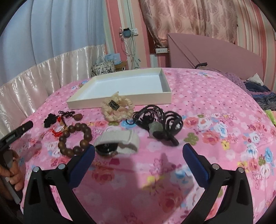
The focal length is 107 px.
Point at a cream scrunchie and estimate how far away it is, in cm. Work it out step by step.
Location: (117, 108)
Opposite edges: (105, 118), (130, 100)
Size in the image = √((130 − 105)² + (118 − 100)²) = 31 px
True size ≈ 6.9 cm
Depth = focal length × true size ÷ size in the image = 107 × 6.9 ÷ 31 = 23.8 cm
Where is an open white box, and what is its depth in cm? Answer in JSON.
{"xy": [124, 84], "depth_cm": 40.3}
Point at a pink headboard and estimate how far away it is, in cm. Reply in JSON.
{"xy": [215, 56], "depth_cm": 91.7}
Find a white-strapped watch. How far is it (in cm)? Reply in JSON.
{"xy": [117, 141], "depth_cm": 14.6}
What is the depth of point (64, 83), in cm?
63.1
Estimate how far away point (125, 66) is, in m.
1.22
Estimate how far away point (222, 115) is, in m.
0.19
